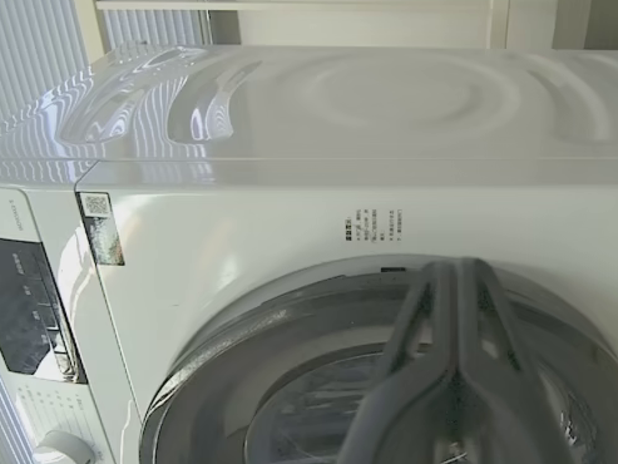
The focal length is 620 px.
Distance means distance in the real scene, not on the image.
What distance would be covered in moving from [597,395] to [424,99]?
303mm

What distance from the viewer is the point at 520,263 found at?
1.545 feet

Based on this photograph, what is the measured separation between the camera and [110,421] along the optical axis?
2.045ft

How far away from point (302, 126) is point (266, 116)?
0.043 meters

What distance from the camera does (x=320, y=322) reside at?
0.479 meters

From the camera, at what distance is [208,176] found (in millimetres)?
485

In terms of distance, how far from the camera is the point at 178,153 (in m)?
0.524

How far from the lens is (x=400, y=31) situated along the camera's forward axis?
3.675 feet

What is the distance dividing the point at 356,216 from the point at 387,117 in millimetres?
128

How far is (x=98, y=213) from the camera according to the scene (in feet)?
1.636

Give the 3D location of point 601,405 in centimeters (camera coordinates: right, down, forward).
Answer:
(23.8, 14.4, 48.5)

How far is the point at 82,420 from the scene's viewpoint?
631 mm

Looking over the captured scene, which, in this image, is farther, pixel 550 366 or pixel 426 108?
pixel 426 108

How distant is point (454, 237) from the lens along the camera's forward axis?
0.463 m

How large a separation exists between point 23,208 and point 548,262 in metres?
0.404

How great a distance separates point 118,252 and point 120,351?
0.102m

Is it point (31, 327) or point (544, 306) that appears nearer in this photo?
point (544, 306)

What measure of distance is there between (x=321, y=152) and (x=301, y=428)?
26.7cm

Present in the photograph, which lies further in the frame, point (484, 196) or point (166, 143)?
point (166, 143)

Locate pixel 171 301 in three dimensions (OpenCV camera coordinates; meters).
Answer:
(-0.106, 0.054, 0.530)

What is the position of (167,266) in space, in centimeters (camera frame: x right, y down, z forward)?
(-10.6, 2.5, 51.1)
